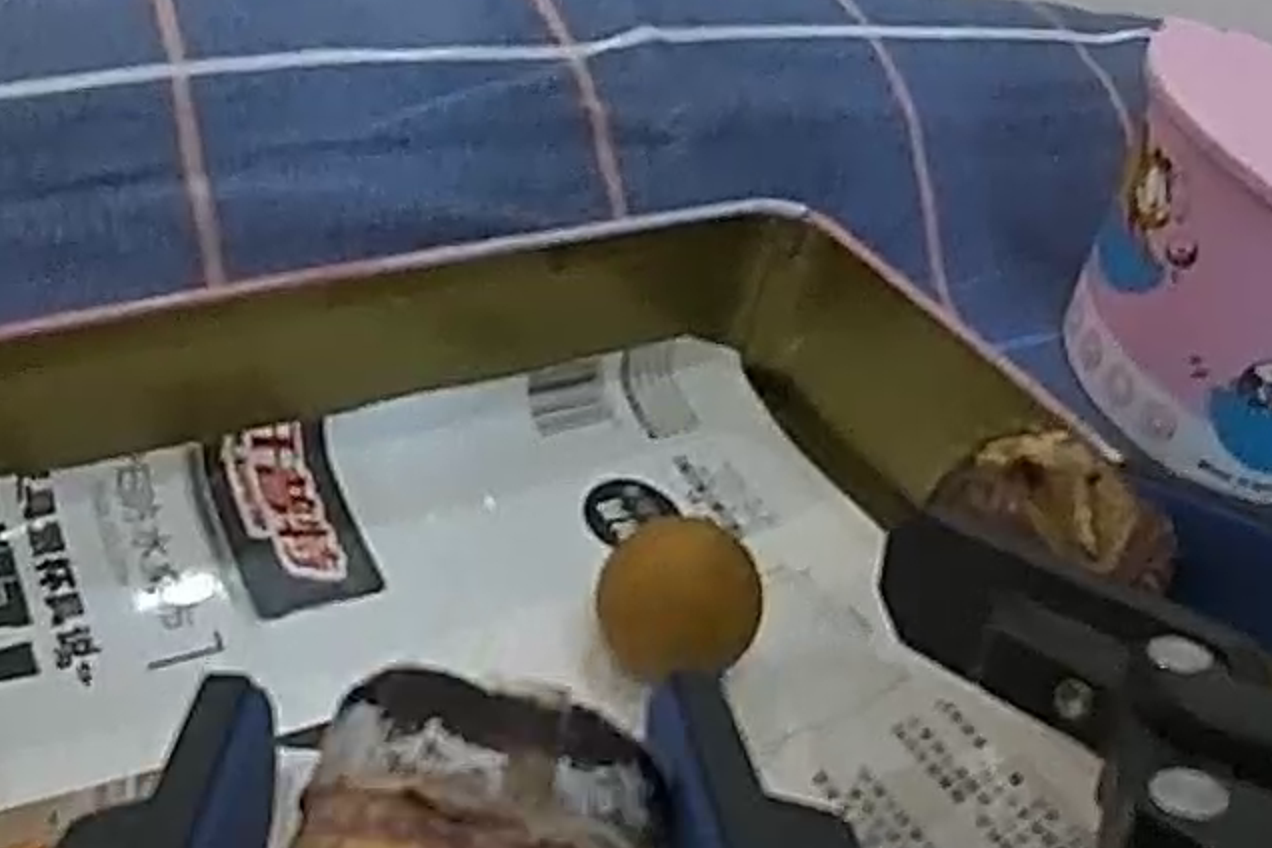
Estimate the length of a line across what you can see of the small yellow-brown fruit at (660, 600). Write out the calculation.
Physical size ~ 2.7 cm
Edges: (592, 612), (762, 583)
Size in pixels = sqrt((762 - 592)**2 + (612 - 583)**2) = 172 px
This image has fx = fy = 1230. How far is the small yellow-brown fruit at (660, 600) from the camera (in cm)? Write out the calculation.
Depth = focal length * physical size / size in pixels = 1230 * 2.7 / 172 = 19.3 cm
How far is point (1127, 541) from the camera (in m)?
0.141
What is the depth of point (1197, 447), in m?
0.252
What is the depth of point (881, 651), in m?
0.201
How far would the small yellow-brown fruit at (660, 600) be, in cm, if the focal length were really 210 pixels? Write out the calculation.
Depth = focal length * physical size / size in pixels = 210 * 2.7 / 172 = 3.3 cm
